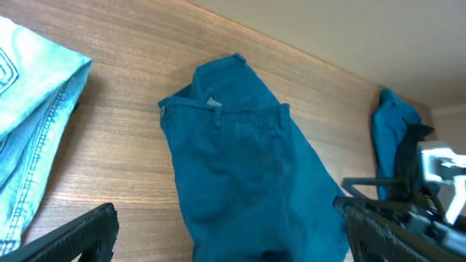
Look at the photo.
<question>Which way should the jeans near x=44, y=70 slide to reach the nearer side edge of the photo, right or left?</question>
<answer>left</answer>
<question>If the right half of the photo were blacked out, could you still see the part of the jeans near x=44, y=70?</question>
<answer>yes</answer>
